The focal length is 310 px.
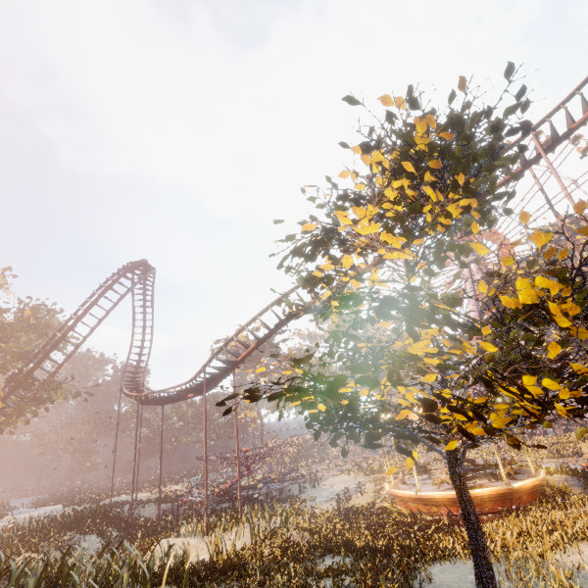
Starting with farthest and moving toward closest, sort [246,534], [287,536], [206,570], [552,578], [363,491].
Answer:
1. [363,491]
2. [246,534]
3. [287,536]
4. [206,570]
5. [552,578]

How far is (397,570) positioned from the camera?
7.08 meters

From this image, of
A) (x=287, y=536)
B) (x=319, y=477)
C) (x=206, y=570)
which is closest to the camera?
(x=206, y=570)

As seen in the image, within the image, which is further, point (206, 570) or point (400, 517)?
point (400, 517)

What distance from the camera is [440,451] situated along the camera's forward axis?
4410mm

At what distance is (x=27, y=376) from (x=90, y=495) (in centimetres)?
2962

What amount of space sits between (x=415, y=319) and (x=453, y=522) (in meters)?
15.9

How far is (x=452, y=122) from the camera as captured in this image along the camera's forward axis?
3.72 m

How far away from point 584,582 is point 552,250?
6.98 metres

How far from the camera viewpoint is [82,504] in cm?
3395

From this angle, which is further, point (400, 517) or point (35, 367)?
point (35, 367)

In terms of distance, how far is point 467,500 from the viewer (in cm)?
403

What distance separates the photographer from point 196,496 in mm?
28681

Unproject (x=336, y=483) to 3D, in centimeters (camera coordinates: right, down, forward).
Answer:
(419, 1833, 2974)

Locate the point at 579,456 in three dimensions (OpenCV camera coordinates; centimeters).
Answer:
(2526, 1431, 2663)

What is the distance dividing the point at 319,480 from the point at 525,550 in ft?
94.5

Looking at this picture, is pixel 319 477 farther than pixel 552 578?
Yes

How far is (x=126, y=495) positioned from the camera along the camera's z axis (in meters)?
38.6

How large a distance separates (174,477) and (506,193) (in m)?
57.2

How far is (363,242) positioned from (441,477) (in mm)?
15083

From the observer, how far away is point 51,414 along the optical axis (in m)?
73.6

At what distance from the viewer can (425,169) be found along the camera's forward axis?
431cm

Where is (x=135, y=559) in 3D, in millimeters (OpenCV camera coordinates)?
(-4230, 7122, 8363)
